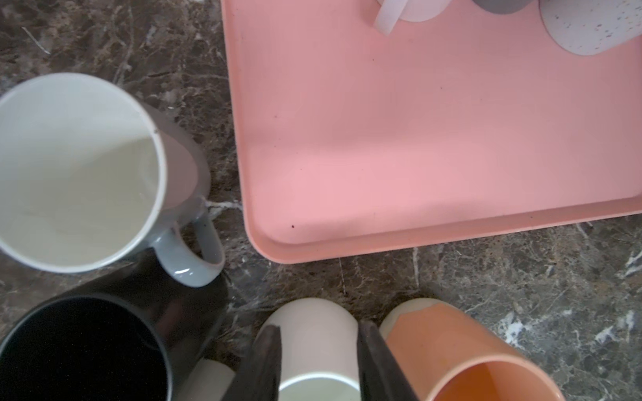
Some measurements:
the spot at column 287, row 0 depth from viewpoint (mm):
213
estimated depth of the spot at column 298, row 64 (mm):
216
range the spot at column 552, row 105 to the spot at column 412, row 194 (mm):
151
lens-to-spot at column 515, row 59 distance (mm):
231
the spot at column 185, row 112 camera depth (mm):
213
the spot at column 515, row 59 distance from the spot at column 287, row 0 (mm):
207
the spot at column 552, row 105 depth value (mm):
236
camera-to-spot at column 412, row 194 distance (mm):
228
